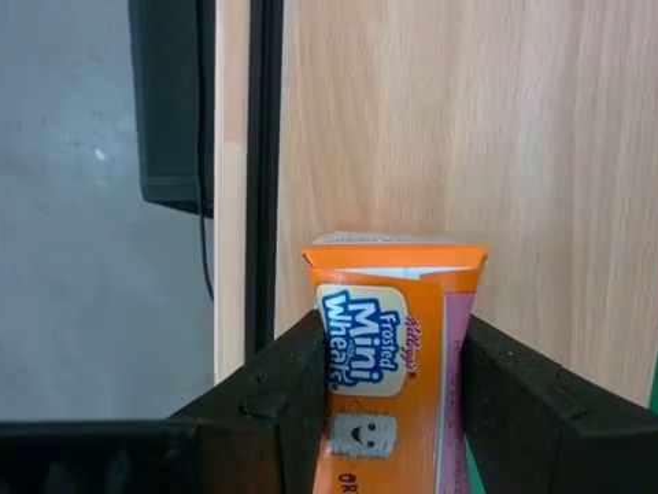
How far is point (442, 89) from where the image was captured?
0.661 feet

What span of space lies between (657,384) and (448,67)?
23.0 centimetres

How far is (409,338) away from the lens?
0.294 ft

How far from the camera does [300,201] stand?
21.2cm

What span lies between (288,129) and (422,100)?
6.3 cm

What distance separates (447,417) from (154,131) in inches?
23.03

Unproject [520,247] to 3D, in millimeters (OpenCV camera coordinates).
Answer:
(93, 0, 211)

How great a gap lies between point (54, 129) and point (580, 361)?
121.7cm

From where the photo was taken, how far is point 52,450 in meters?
0.036

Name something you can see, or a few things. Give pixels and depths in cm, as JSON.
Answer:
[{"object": "small orange cereal box", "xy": [395, 360], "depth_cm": 9.1}]

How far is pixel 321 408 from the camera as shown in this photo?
8.8cm

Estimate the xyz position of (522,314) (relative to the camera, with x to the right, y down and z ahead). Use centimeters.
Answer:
(9.7, 3.4, 21.6)

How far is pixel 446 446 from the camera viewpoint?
0.094 m

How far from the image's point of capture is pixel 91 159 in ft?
3.579

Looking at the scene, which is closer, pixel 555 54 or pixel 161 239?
pixel 555 54

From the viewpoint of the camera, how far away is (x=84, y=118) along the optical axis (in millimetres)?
1076

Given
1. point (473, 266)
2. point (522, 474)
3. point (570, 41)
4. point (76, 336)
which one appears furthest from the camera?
point (76, 336)

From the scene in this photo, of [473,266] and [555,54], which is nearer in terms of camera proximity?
[473,266]
